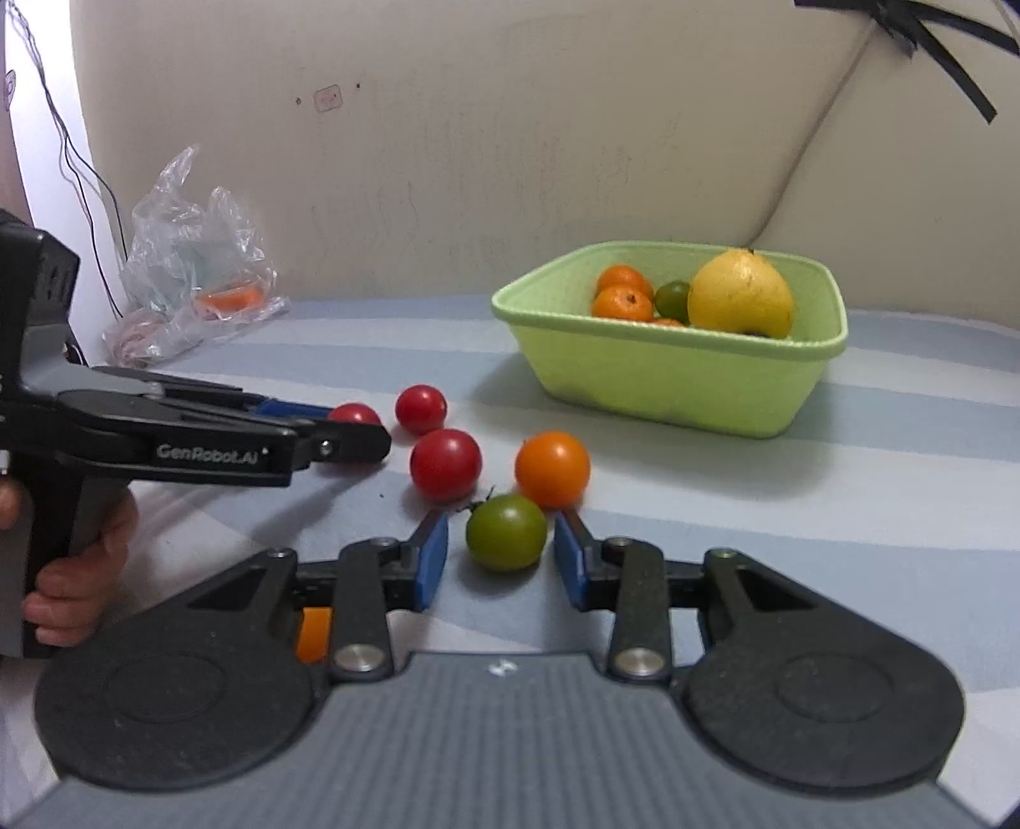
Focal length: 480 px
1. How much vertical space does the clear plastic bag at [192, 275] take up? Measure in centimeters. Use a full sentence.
In this pose, the height of the clear plastic bag at [192, 275] is 19.1 centimetres.
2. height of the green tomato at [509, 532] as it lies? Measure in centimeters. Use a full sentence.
As it sits, the green tomato at [509, 532] is 3.6 centimetres tall.
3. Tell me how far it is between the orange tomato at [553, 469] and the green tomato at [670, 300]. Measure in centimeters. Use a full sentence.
From the orange tomato at [553, 469] to the green tomato at [670, 300] it is 19.0 centimetres.
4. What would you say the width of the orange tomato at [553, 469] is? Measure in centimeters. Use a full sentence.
Side to side, the width of the orange tomato at [553, 469] is about 2.9 centimetres.
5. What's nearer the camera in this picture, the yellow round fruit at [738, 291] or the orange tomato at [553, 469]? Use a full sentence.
Measured from the camera, the closer of the yellow round fruit at [738, 291] and the orange tomato at [553, 469] is the orange tomato.
